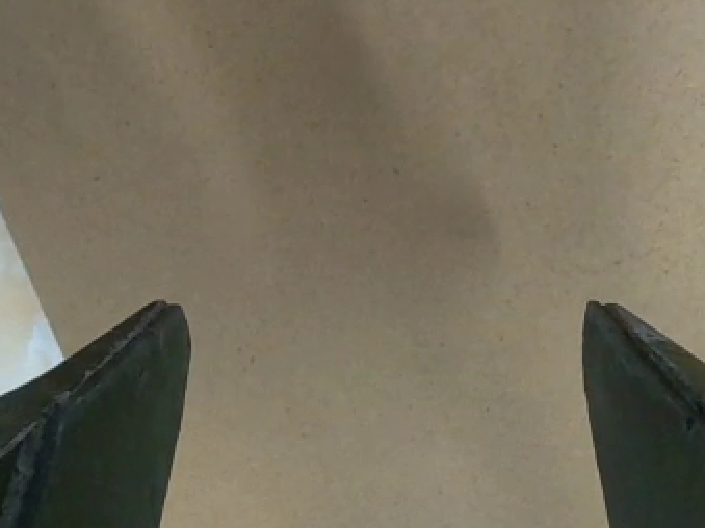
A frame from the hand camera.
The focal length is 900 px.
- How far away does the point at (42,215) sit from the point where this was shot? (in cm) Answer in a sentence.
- Looking through the camera, the point at (42,215) is about 18.6 cm away.
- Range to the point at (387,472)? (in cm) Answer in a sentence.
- From where the picture was taken, the point at (387,472) is about 21.1 cm away.
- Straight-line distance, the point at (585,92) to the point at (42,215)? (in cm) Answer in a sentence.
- Going straight from the point at (585,92) to the point at (42,215) covers 11.1 cm.
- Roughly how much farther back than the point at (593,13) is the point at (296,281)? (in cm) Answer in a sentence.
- Measured from the camera, the point at (296,281) sits behind the point at (593,13) by 3.2 cm.
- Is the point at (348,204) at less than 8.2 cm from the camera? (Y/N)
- N
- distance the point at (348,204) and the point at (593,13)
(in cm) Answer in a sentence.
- The vector from the point at (348,204) to the point at (593,13) has a length of 5.9 cm.
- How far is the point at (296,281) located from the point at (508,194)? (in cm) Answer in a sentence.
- A string stretched from the point at (296,281) to the point at (508,194) would measure 4.8 cm.
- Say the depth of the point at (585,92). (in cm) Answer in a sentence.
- From the lens, the point at (585,92) is about 16.3 cm away.
